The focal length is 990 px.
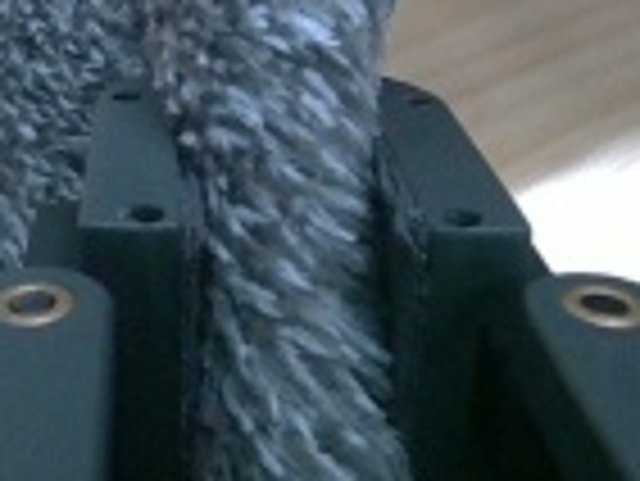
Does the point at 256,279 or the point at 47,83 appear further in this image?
the point at 47,83

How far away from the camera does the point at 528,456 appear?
77 millimetres

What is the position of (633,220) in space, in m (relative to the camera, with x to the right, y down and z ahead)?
(0.055, -0.004, 0.182)

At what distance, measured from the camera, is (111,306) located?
75mm

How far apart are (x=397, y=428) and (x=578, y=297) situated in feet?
0.067

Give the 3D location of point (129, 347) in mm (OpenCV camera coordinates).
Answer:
(-16, 9, 83)

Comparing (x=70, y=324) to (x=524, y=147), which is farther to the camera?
(x=524, y=147)

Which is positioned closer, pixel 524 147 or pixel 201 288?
pixel 201 288

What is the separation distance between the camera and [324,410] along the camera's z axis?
0.086m

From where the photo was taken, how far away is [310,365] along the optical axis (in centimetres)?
8.7

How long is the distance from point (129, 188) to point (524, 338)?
35 mm

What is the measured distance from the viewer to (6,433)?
61 millimetres

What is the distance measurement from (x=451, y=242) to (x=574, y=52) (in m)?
0.132

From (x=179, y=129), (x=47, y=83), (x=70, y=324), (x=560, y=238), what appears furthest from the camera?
(x=560, y=238)

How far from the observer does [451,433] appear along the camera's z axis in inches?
3.43

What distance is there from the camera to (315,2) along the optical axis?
0.097m

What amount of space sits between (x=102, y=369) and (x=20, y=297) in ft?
0.040

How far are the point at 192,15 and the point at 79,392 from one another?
4.8cm

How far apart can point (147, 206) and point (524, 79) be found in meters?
0.127

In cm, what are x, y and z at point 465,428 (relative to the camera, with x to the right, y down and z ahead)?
(1.2, 1.6, 8.7)

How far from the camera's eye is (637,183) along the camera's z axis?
18.7 centimetres

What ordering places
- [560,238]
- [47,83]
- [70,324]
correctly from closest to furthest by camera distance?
1. [70,324]
2. [47,83]
3. [560,238]

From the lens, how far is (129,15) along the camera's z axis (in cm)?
14.5
